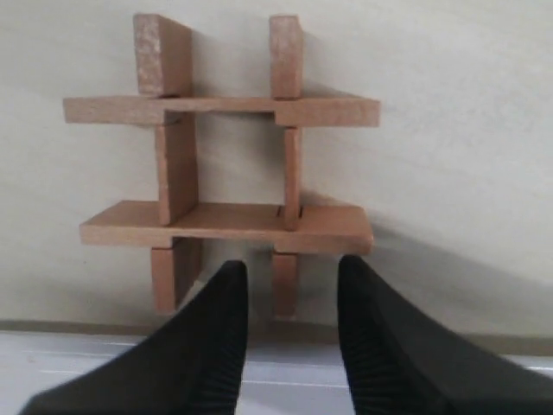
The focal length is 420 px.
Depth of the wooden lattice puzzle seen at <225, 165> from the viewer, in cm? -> 13
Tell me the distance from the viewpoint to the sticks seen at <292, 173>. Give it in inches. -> 4
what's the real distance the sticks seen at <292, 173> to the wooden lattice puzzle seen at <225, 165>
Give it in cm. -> 3
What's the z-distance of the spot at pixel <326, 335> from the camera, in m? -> 0.14
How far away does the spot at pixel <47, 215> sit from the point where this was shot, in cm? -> 14
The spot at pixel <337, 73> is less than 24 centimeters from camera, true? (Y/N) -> Y
